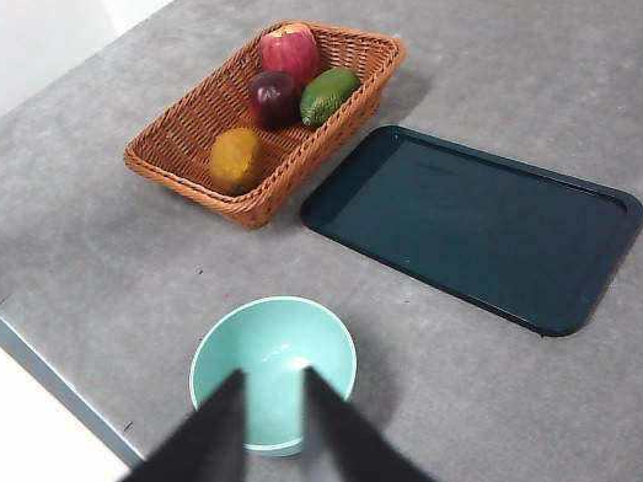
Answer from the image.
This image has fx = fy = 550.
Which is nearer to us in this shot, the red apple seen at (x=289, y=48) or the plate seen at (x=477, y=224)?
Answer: the plate
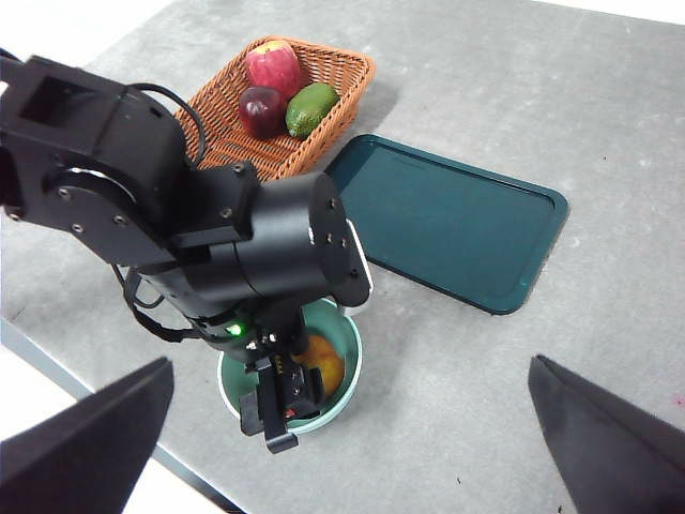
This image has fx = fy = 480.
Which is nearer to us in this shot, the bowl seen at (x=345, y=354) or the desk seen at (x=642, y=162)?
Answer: the bowl
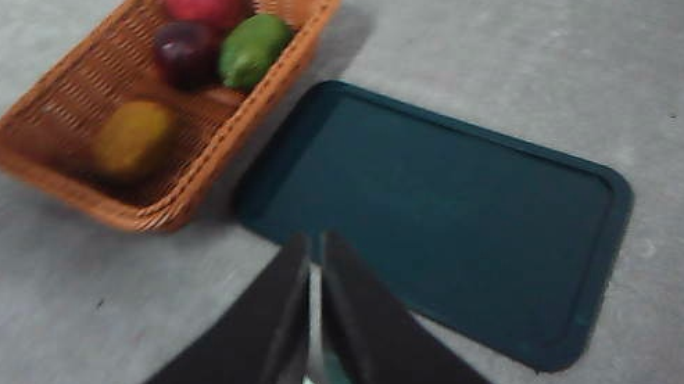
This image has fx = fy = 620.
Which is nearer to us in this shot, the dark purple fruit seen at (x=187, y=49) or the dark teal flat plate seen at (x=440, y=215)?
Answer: the dark teal flat plate
